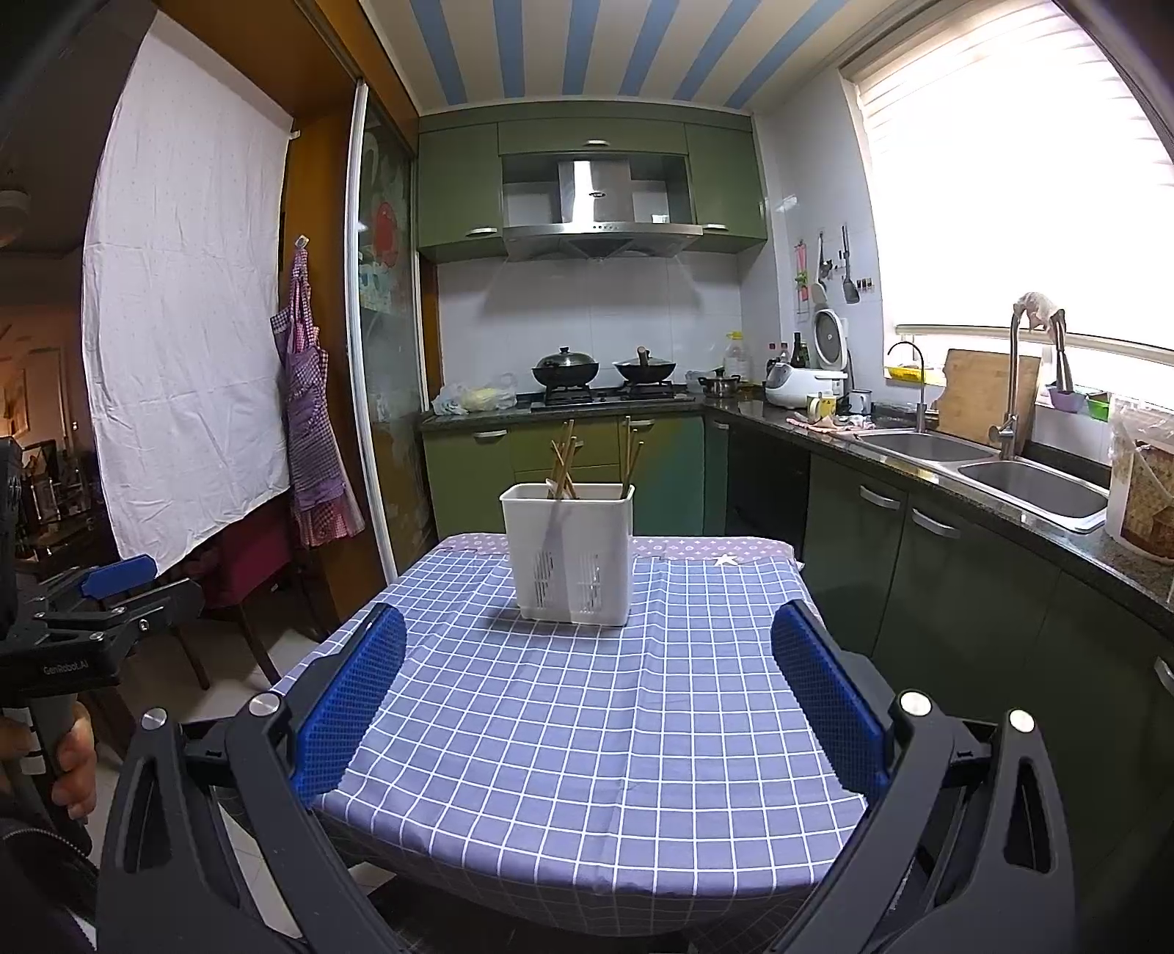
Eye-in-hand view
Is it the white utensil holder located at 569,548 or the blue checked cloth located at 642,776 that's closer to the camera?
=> The blue checked cloth.
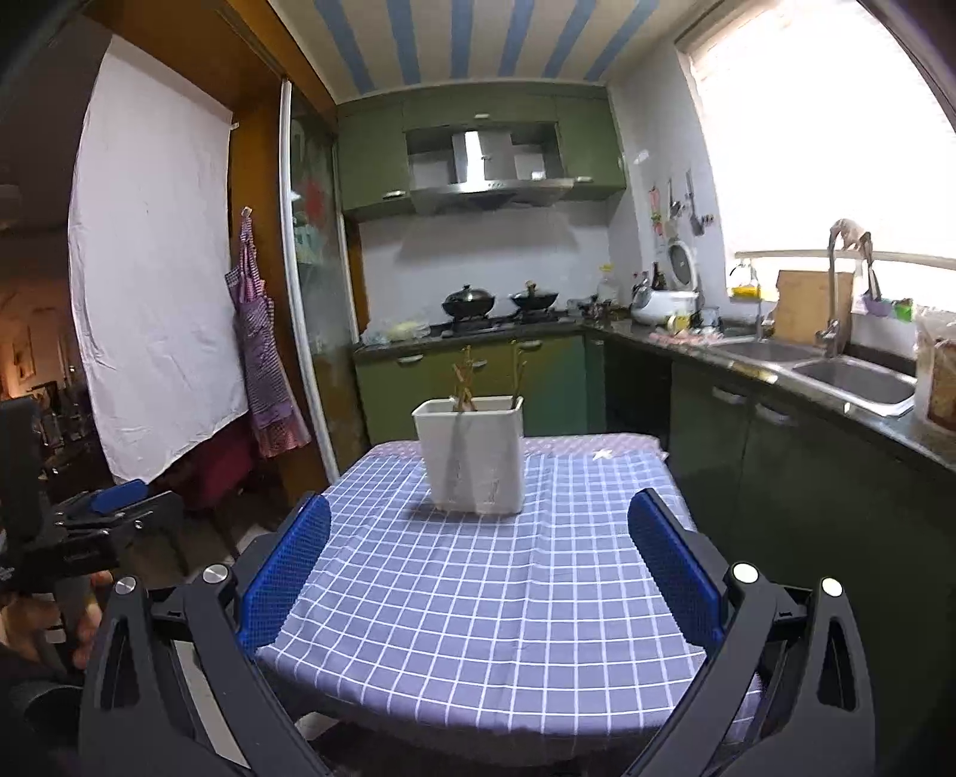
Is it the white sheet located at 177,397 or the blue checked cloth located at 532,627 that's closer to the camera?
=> The blue checked cloth.
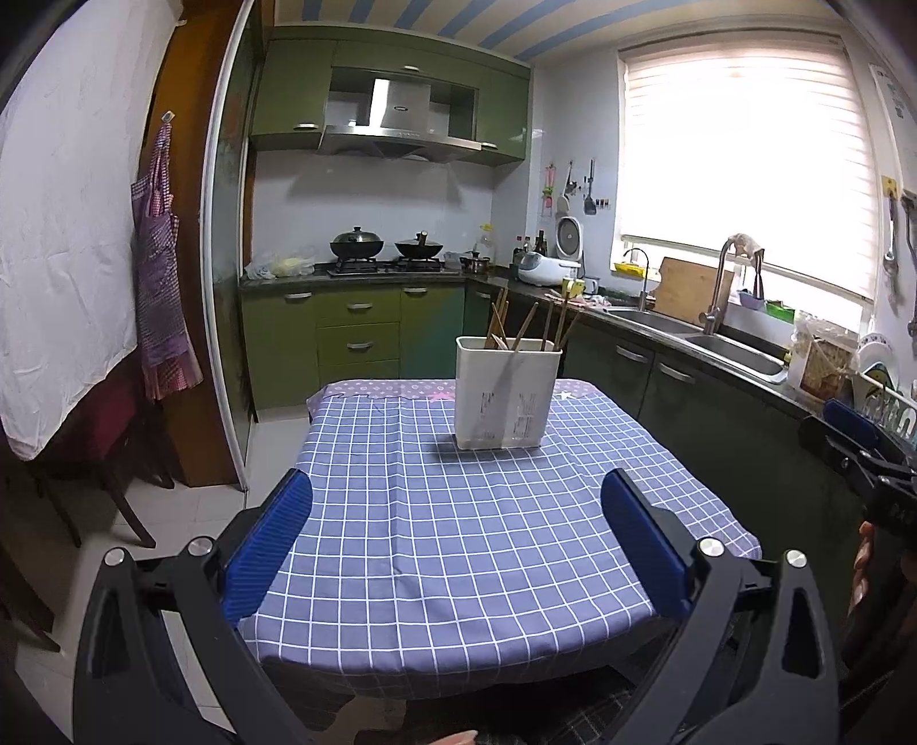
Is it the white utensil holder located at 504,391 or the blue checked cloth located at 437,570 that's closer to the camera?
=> The blue checked cloth.
